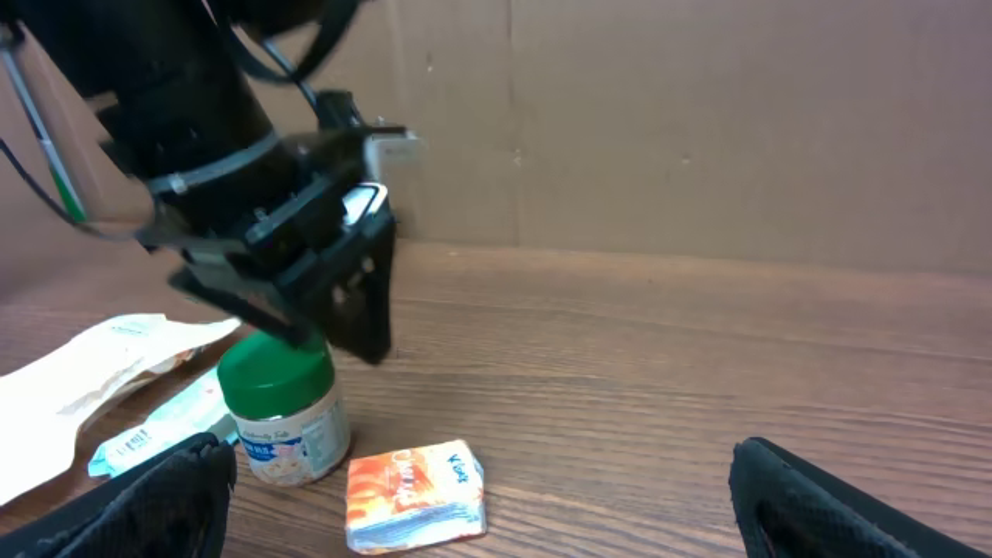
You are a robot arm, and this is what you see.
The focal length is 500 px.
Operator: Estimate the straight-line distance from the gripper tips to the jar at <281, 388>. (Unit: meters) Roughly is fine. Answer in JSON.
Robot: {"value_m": 0.23}
